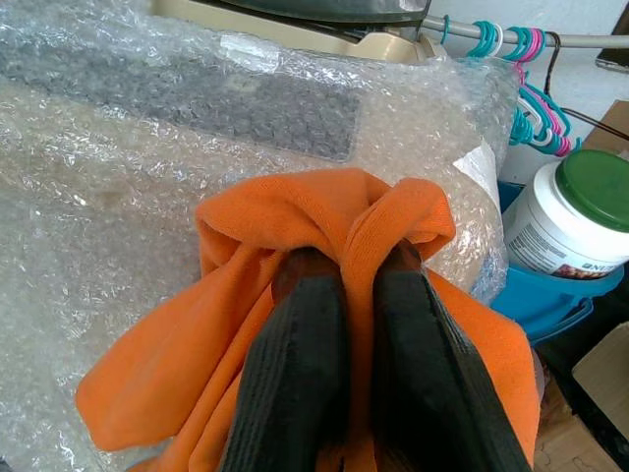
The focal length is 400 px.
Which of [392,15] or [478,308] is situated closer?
[478,308]

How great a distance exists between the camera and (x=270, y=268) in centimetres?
9.8

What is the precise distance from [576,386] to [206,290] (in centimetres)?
80.6

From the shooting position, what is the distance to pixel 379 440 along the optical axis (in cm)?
6.5

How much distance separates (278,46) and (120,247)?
0.152 meters

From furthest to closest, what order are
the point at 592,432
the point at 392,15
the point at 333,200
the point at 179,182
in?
the point at 592,432 → the point at 392,15 → the point at 179,182 → the point at 333,200

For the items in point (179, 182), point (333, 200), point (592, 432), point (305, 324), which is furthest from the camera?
point (592, 432)

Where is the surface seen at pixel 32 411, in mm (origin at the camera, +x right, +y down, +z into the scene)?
(-183, 118, 257)

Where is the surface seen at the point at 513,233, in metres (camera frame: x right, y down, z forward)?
(0.241, 0.005, 0.487)

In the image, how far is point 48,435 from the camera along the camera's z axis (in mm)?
262

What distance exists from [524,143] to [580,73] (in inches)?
11.29

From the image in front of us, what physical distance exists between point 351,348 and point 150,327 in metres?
0.089

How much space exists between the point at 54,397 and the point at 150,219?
14.5cm

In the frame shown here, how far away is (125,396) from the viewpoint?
0.118 meters

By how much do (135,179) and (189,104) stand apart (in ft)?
0.157

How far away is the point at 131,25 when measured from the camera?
0.232 meters

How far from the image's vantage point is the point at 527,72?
0.563m

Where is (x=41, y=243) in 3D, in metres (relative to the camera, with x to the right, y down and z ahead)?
(-0.152, 0.008, 0.220)

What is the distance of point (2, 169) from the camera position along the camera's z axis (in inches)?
8.22

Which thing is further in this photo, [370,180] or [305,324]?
[370,180]

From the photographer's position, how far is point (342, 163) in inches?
8.54

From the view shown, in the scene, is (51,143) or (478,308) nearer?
(478,308)

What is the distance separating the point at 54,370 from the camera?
24.7 cm
